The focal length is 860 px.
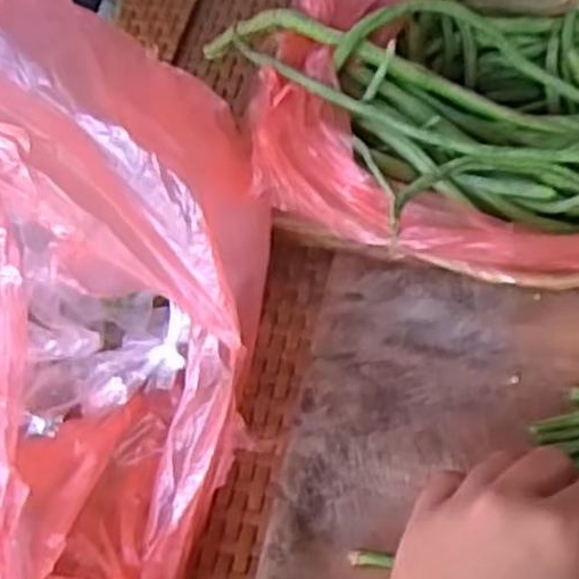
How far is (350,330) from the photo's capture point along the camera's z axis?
0.492 metres

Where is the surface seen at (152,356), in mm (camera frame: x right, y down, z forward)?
(-70, 36, 451)

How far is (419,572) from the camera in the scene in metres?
0.366

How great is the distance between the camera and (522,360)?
477mm

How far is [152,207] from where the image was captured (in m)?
0.382

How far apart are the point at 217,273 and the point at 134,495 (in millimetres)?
131

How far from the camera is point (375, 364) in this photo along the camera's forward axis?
480 mm

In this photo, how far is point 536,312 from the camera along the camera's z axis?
49.2 centimetres

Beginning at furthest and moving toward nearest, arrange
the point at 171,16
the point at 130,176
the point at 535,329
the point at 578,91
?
1. the point at 171,16
2. the point at 578,91
3. the point at 535,329
4. the point at 130,176

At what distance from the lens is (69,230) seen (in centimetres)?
37.4

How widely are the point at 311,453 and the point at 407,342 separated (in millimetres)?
91

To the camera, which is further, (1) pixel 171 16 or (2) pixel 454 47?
(1) pixel 171 16

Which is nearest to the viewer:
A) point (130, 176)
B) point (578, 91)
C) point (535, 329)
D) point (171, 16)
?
point (130, 176)

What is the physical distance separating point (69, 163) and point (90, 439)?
0.435 ft

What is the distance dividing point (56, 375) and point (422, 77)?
0.249 metres

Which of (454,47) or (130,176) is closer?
(130,176)

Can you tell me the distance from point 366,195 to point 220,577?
213 millimetres

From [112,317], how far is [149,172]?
13.4cm

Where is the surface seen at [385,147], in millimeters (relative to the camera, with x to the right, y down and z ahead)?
(50, -71, 450)

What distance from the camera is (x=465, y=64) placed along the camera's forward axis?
564mm

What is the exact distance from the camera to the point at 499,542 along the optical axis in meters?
0.347

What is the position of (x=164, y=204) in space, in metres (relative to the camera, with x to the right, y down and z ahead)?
(-0.053, -0.035, 0.380)
